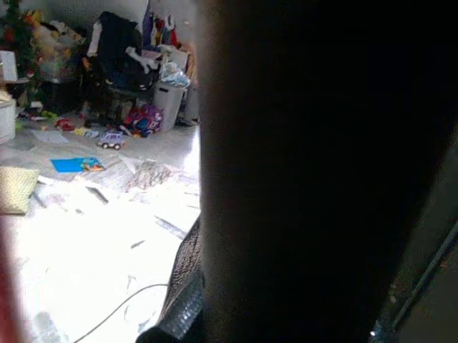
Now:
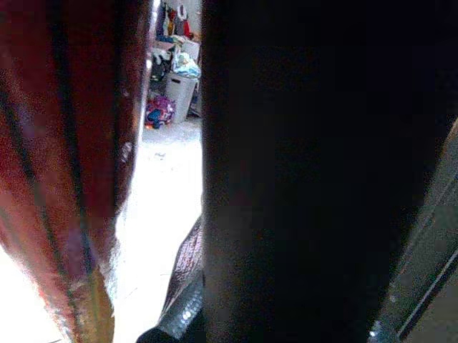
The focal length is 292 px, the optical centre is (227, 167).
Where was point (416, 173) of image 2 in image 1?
on the gripper
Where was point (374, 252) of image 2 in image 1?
on the gripper
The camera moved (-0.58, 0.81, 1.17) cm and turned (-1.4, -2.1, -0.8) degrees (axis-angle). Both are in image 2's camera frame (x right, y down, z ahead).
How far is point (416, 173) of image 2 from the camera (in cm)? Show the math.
In image 1: it moves with the camera, so can't triangulate
Depth by eye ≈ 6.3 cm
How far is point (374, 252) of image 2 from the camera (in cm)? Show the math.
In image 1: it moves with the camera, so can't triangulate
Depth by eye ≈ 7.1 cm
